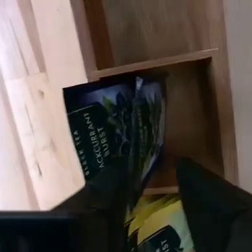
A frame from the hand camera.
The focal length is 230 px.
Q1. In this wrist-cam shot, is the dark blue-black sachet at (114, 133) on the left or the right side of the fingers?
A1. left

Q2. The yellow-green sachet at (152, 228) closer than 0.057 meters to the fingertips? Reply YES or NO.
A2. YES

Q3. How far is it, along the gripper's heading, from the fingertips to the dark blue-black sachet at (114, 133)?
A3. approximately 0.012 meters

